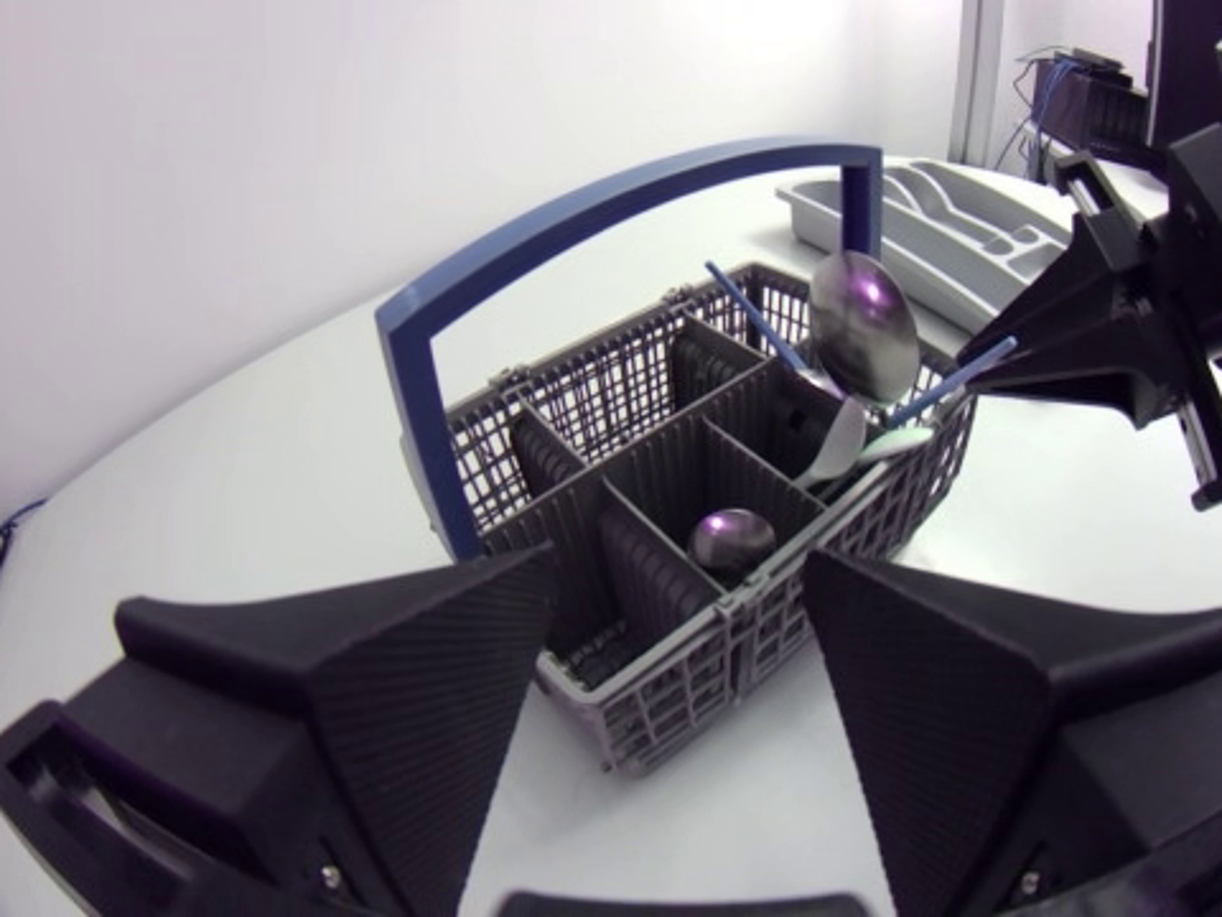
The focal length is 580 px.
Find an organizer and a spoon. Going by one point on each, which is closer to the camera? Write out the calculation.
Organizer: at (658, 429), depth ≈ 22.9 cm
Spoon: at (731, 543), depth ≈ 17.8 cm
Compare the depths: 17.8 < 22.9
Closer to the camera: spoon
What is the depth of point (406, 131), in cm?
52.8
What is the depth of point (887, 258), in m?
0.504
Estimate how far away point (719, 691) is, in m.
0.202
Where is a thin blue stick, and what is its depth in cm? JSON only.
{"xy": [752, 314], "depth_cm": 26.3}
